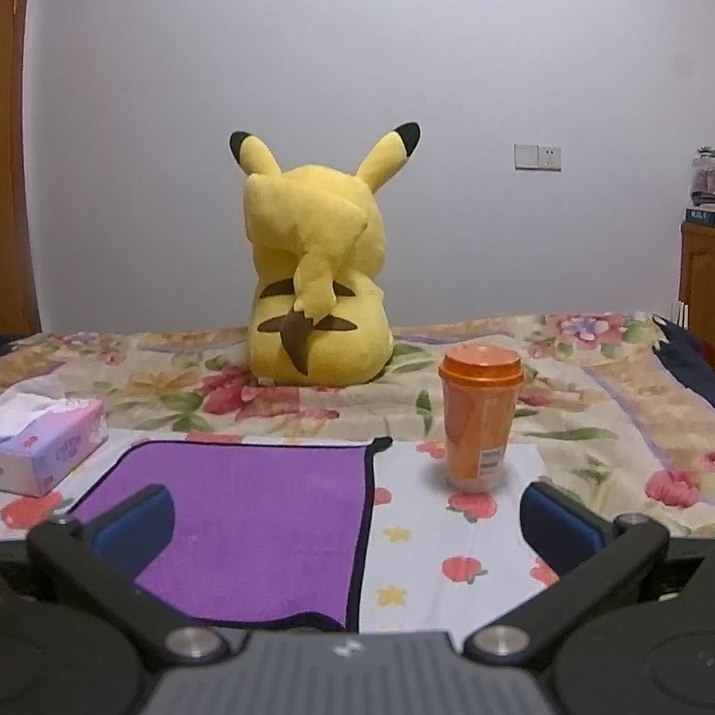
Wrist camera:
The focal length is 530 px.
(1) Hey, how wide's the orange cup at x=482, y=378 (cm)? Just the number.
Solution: 6.5
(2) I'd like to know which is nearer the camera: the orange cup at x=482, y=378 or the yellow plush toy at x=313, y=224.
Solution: orange cup
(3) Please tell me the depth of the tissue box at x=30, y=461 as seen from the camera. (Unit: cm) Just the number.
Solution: 46.9
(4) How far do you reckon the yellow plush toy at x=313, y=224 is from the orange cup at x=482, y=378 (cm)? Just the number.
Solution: 40.5
